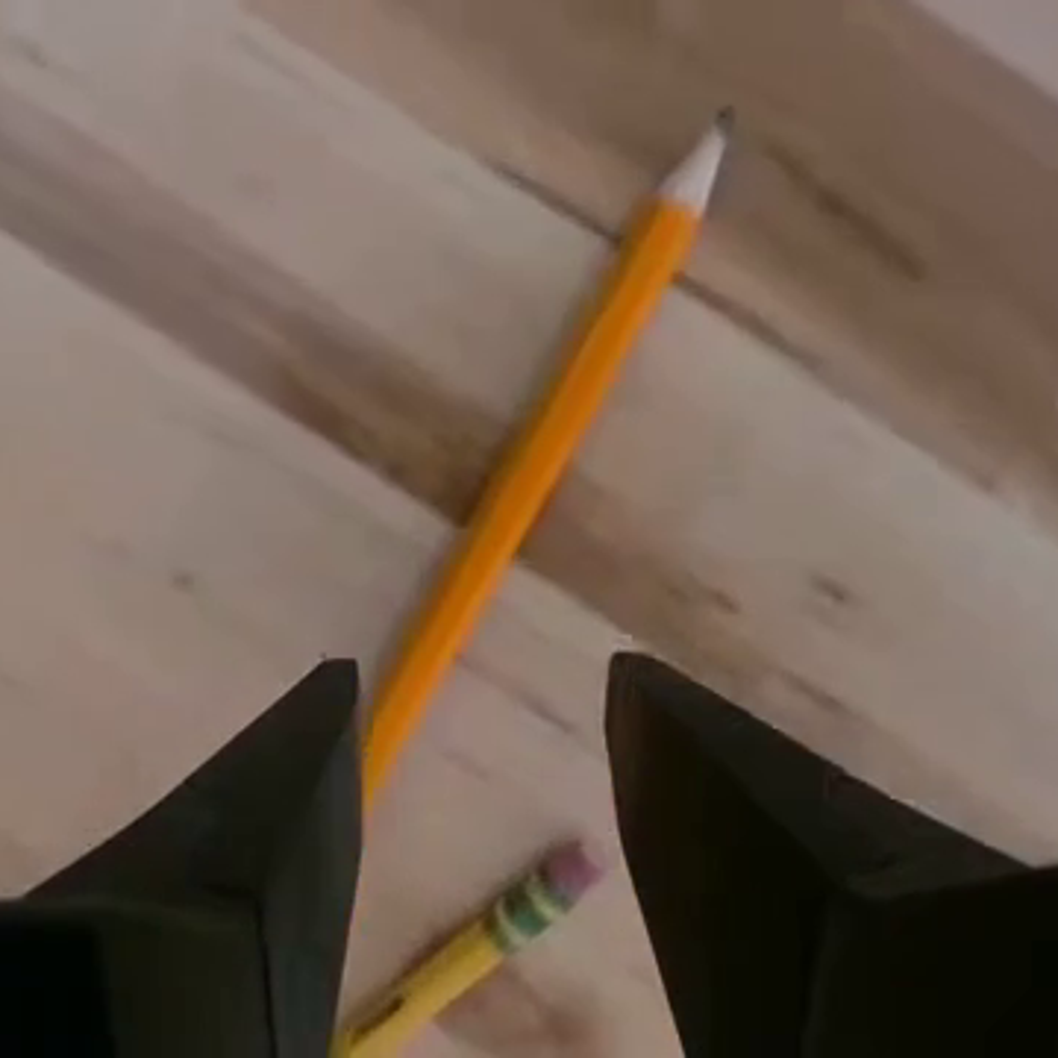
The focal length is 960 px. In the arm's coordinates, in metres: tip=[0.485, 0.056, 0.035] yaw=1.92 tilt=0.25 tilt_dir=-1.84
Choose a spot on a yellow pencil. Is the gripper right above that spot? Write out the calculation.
Yellow pencil: at (656, 248)
Going straight down, the gripper lands at: (509, 607)
Error right in the picture ~ 0.018 m
Error up in the picture ~ 0.051 m
Picture right, in the arm's axes = (cos(yaw), sin(yaw)) = (cos(1.92), sin(1.92)) = (-0.342, 0.940)
Picture up, in the arm's axes = (-sin(yaw), cos(yaw)) = (-0.940, -0.342)
Move = error right * picture right + error up * picture up = 0.018 * (-0.342, 0.940) + 0.051 * (-0.940, -0.342) = (-0.054, -0.001) m
Target = tip + move = (0.485, 0.056) + (-0.054, -0.001) = (0.431, 0.055) m
Distance to move = sqrt((-0.054)**2 + (-0.001)**2) = 0.054 m
Lined up (within 0.02 m)? 0.054 >= 0.02, so no
